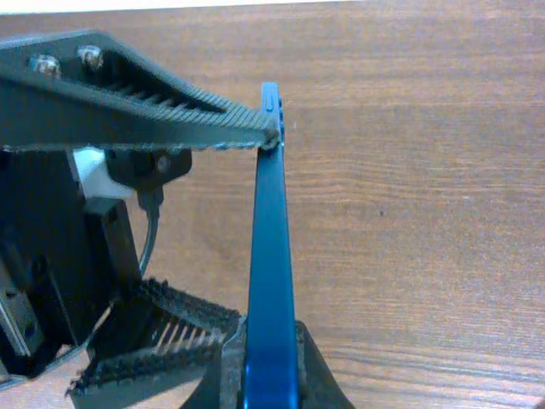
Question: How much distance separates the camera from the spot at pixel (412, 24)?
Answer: Approx. 41.6 cm.

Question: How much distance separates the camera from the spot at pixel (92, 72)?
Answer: Approx. 11.7 cm.

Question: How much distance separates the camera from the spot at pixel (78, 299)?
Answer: Approx. 14.7 cm.

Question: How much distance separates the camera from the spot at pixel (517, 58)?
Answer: Approx. 38.8 cm.

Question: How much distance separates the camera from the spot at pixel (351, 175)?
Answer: Approx. 36.3 cm.

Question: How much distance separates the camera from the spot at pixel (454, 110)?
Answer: Approx. 37.5 cm.

